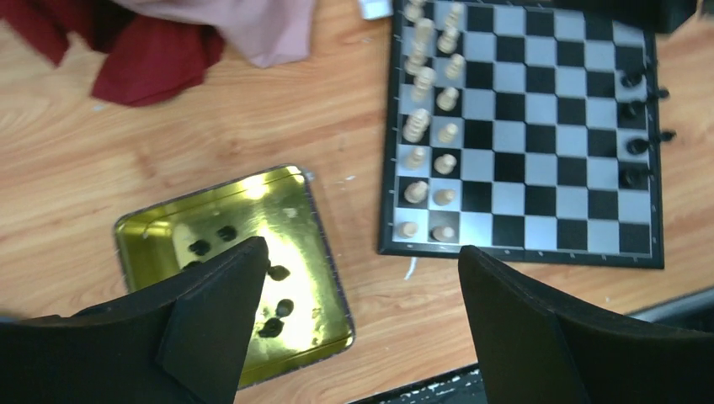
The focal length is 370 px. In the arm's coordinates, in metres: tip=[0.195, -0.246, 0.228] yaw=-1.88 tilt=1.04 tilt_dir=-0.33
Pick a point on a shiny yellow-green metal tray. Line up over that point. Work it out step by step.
Shiny yellow-green metal tray: at (179, 231)
Spot straight below the gripper: (355, 259)
Error right in the image: about -0.174 m
Error up in the image: about 0.023 m
Image right, in the arm's axes = (cos(yaw), sin(yaw)) = (cos(-1.88), sin(-1.88)) = (-0.304, -0.953)
Image up, in the arm's axes = (-sin(yaw), cos(yaw)) = (0.953, -0.304)
Move = error right * image right + error up * image up = -0.174 * (-0.304, -0.953) + 0.023 * (0.953, -0.304) = (0.075, 0.159) m
Target = tip + move = (0.195, -0.246) + (0.075, 0.159) = (0.270, -0.087) m
Distance to move = sqrt(0.075^2 + 0.159^2) = 0.176 m
Lined up to begin with (within 0.02 m)? 0.176 >= 0.02, so no
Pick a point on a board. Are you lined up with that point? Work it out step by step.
Board: at (544, 208)
Spot straight below the gripper: (355, 259)
Error right in the image: about 0.185 m
Error up in the image: about 0.053 m
Image right, in the arm's axes = (cos(yaw), sin(yaw)) = (cos(-1.88), sin(-1.88)) = (-0.304, -0.953)
Image up, in the arm's axes = (-sin(yaw), cos(yaw)) = (0.953, -0.304)
Move = error right * image right + error up * image up = 0.185 * (-0.304, -0.953) + 0.053 * (0.953, -0.304) = (-0.006, -0.192) m
Target = tip + move = (0.195, -0.246) + (-0.006, -0.192) = (0.189, -0.438) m
Distance to move = sqrt((-0.006)^2 + (-0.192)^2) = 0.192 m
Lined up (within 0.02 m)? 0.192 >= 0.02, so no
